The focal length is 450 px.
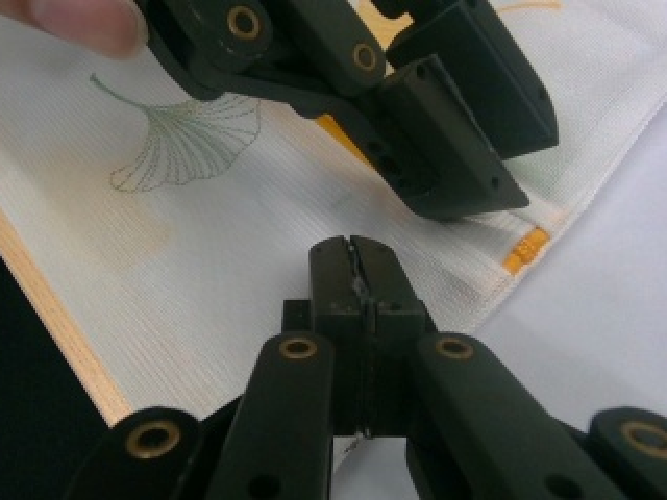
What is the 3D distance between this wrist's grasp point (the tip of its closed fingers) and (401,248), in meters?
0.016

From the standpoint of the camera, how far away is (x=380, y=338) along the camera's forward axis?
0.230 feet

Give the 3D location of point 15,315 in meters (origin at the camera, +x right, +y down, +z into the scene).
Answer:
(-0.147, 0.030, 0.200)

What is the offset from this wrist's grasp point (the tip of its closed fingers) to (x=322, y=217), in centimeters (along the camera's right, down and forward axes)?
(-0.6, -1.5, 1.0)

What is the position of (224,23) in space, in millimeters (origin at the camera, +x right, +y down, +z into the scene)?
(-19, -39, 77)

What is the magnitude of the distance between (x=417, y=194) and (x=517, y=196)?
22 mm

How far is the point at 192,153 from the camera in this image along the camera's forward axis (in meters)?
0.135

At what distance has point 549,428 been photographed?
5.2 cm

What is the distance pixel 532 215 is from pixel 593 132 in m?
0.032

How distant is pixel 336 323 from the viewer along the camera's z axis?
72 mm

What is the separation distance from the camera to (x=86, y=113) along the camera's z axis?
14.7 centimetres

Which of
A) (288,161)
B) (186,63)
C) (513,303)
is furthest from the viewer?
(288,161)

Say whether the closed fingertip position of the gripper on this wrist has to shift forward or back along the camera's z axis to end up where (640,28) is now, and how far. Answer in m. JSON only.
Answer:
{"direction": "forward", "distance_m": 0.019}

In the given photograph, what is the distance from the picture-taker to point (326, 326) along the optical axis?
7.2 cm

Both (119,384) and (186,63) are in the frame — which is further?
(119,384)

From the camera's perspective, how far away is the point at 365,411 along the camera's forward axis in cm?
7.2

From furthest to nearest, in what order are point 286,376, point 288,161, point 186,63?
point 288,161, point 186,63, point 286,376

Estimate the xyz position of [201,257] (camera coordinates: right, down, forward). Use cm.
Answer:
(-3.7, 0.2, 12.3)

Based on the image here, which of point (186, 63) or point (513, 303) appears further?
point (513, 303)

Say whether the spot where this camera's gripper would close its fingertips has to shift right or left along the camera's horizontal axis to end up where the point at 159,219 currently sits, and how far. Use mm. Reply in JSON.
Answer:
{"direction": "left", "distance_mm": 53}

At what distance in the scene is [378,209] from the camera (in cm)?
12.0

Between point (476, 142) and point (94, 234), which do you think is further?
point (94, 234)

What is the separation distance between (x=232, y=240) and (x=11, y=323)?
0.482ft

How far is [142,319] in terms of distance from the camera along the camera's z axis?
0.119 meters

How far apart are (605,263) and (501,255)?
0.083 feet

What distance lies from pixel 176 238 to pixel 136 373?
1.49 inches

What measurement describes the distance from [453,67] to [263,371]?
0.243ft
